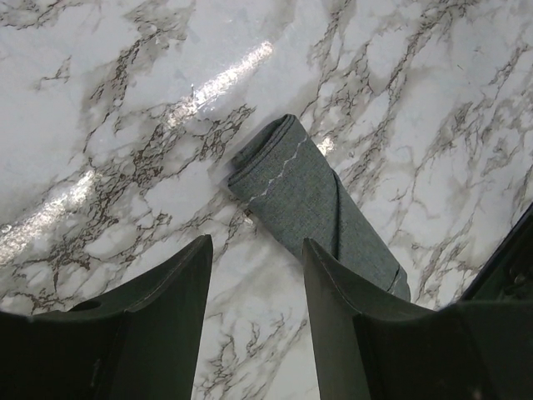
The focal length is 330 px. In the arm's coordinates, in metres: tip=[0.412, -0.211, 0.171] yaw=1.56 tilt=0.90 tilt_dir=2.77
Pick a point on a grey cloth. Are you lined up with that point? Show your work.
Grey cloth: at (287, 183)
Spot straight below the gripper: (192, 216)
Offset right in the picture ≈ 0.080 m
Offset up in the picture ≈ 0.029 m
Picture right, in the arm's axes = (cos(yaw), sin(yaw)) = (cos(1.56), sin(1.56)) = (0.011, 1.000)
Picture up, in the arm's axes = (-sin(yaw), cos(yaw)) = (-1.000, 0.011)
Move = offset right × picture right + offset up × picture up = 0.080 × (0.011, 1.000) + 0.029 × (-1.000, 0.011) = (-0.028, 0.080) m
Target = tip + move = (0.412, -0.211) + (-0.028, 0.080) = (0.384, -0.131) m
Distance to move = √((-0.028)² + 0.080²) = 0.085 m
Lined up (within 0.02 m)? 0.085 ≥ 0.02, so no
